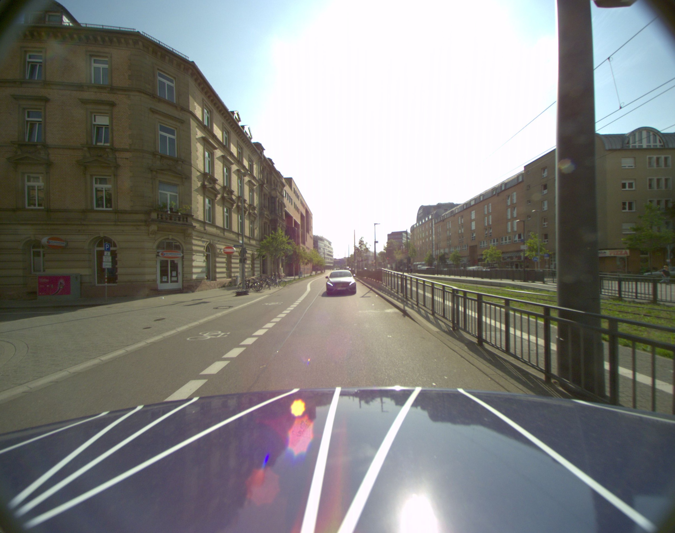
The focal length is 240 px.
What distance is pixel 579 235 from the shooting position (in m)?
2.55

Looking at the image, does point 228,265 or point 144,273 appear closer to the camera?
point 144,273

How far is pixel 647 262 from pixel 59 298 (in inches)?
2348

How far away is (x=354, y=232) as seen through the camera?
167 feet

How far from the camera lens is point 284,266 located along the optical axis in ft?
138

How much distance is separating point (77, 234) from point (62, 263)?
1935 mm

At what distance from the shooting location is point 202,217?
1795 centimetres

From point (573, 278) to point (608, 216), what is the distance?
42076 mm

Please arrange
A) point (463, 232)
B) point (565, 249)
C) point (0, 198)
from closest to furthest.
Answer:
point (565, 249) < point (0, 198) < point (463, 232)

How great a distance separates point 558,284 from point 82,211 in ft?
70.4

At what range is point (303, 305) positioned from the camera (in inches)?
439

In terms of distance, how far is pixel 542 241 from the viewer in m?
32.1

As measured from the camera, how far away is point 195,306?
456 inches

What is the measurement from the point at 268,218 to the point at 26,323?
25.0 meters

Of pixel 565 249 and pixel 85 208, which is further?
pixel 85 208

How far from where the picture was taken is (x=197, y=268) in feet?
56.4

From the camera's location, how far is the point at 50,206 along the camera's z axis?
1396 centimetres

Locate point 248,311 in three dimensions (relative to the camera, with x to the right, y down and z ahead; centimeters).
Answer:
(-385, 179, 1009)

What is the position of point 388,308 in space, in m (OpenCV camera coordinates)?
(1.98, 1.53, 9.36)

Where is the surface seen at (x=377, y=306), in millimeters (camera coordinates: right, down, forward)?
(1621, 1552, 9874)

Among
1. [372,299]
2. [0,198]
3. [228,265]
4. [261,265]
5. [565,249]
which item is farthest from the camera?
[261,265]

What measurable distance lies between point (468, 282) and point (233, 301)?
63.6ft

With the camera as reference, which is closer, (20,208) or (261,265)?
(20,208)
